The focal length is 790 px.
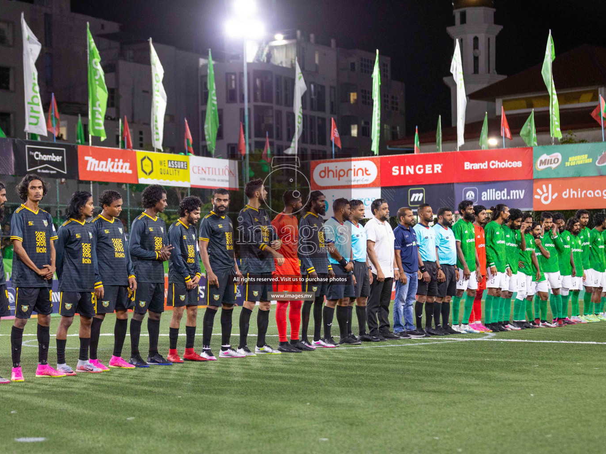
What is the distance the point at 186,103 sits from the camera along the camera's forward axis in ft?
218

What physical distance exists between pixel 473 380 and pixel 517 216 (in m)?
6.97

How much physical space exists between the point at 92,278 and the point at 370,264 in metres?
5.00

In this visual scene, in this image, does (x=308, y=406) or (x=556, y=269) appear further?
(x=556, y=269)

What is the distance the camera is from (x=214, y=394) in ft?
23.7

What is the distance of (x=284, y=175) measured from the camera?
31461 mm

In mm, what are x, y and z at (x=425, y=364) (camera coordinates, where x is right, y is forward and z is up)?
(1407, 9134, -1584)

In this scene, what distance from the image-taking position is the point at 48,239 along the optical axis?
8836 millimetres

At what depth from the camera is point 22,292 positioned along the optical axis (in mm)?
8560

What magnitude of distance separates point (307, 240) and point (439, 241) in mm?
3439

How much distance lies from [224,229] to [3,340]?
5951 mm

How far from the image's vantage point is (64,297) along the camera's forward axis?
8948mm

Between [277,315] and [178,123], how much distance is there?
5625 cm

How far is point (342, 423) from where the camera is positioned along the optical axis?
582 centimetres

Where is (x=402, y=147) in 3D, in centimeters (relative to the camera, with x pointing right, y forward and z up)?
(612, 4892, 490)

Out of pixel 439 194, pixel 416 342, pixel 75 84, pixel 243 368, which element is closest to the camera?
pixel 243 368

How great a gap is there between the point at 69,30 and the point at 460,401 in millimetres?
57730

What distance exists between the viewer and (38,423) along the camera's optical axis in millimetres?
6014

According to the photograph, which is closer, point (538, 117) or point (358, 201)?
point (358, 201)

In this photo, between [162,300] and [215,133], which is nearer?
[162,300]

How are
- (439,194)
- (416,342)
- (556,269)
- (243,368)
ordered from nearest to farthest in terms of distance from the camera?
(243,368) → (416,342) → (556,269) → (439,194)

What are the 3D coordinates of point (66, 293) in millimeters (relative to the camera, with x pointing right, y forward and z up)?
(-2688, 8949, -761)

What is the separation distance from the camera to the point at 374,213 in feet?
42.1
